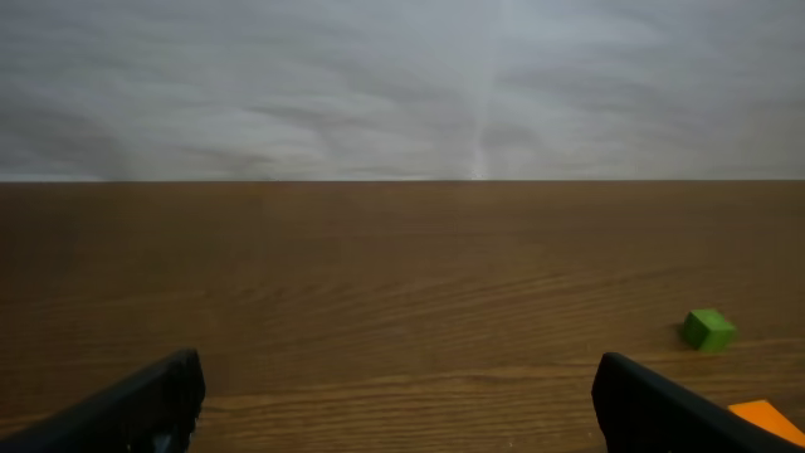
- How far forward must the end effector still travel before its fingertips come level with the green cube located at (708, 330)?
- Around 224 millimeters forward.
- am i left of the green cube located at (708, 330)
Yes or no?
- Yes
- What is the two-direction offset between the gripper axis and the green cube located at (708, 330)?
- Move 264 millimeters right and 166 millimeters down.
